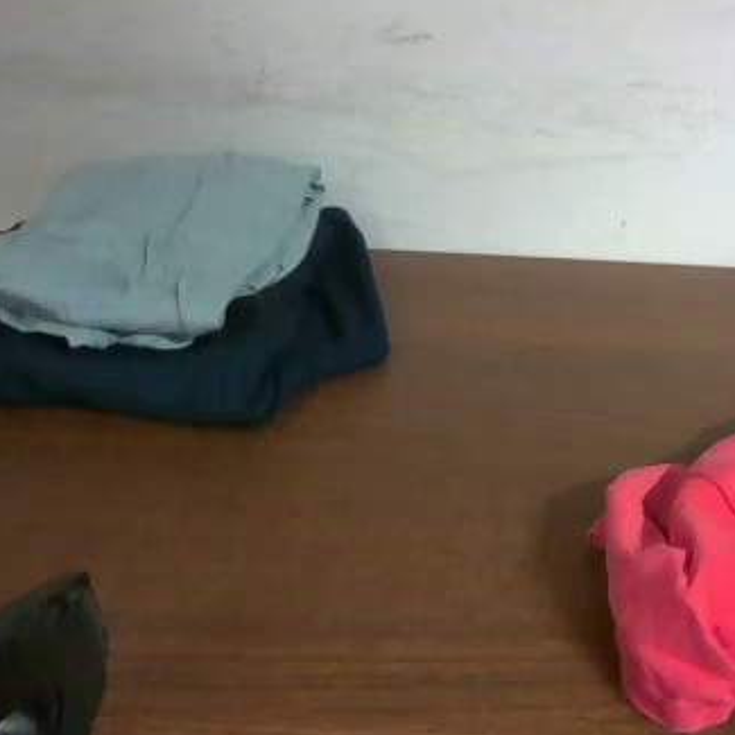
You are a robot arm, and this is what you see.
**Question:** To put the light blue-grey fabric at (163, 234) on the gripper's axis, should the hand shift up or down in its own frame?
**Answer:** down

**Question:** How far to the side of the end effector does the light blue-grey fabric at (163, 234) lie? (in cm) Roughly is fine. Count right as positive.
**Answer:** -18

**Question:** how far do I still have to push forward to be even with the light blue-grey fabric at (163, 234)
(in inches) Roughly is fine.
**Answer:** 14

